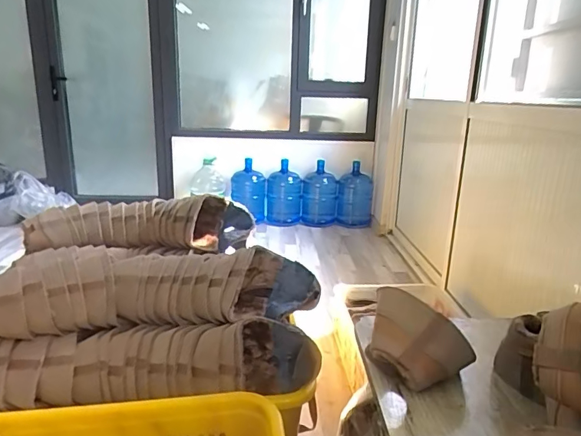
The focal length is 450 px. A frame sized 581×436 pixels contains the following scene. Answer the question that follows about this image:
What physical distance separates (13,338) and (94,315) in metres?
0.16

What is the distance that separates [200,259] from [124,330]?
236 mm

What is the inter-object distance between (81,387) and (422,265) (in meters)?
2.30

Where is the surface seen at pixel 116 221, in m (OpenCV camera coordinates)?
(-0.607, 0.011, 1.552)

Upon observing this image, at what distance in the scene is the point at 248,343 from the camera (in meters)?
0.93

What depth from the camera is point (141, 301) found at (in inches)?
40.11

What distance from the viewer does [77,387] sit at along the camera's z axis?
36.14 inches

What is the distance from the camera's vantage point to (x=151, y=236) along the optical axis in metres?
1.55

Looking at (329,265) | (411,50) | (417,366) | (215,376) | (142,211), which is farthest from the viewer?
(329,265)

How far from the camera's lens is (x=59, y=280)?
0.95 metres

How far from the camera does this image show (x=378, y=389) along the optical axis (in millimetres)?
714

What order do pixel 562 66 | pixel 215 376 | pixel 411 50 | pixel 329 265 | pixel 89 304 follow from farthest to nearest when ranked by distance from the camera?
1. pixel 329 265
2. pixel 411 50
3. pixel 562 66
4. pixel 89 304
5. pixel 215 376

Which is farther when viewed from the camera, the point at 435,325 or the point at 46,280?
the point at 46,280

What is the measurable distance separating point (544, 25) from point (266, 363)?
1876 mm

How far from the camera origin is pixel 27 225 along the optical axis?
141.0 centimetres

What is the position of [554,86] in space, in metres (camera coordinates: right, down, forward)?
(1.127, -0.561, 1.898)

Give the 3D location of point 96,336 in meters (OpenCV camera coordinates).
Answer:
(-0.431, 0.263, 0.988)

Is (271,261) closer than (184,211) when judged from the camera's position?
Yes

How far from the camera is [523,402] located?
0.67m

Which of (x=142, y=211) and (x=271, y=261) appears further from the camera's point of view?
(x=142, y=211)

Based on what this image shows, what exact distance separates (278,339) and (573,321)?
1.853 ft

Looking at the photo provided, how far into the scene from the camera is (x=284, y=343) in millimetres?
906

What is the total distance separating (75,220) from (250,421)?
3.282ft
